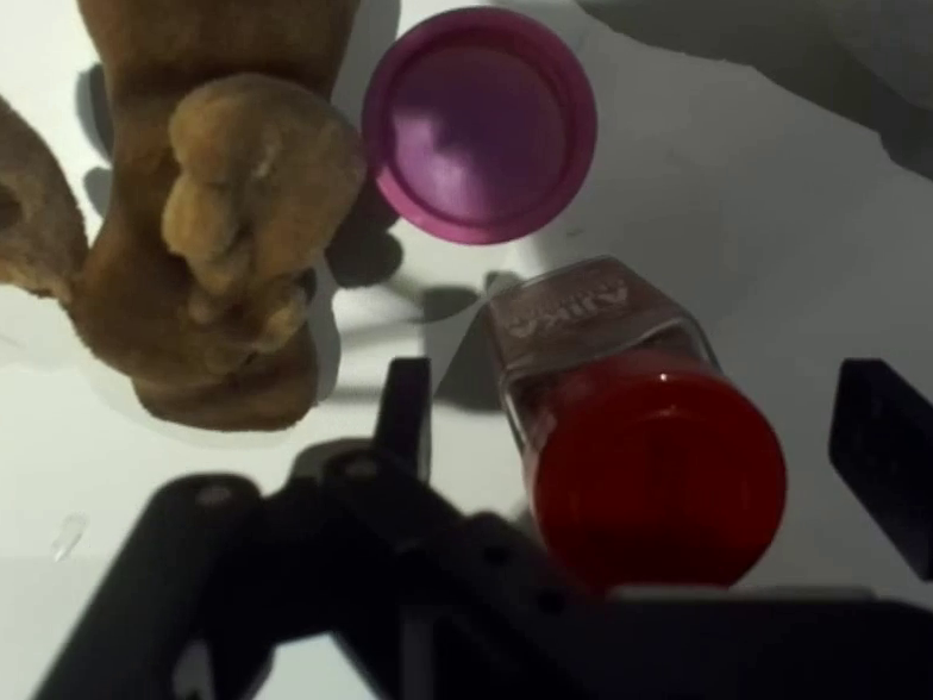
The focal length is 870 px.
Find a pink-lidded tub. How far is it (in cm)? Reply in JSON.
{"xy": [481, 124], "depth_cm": 18.9}
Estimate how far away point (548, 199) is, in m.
0.192
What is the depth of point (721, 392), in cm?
14.1
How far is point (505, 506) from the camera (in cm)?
26.1
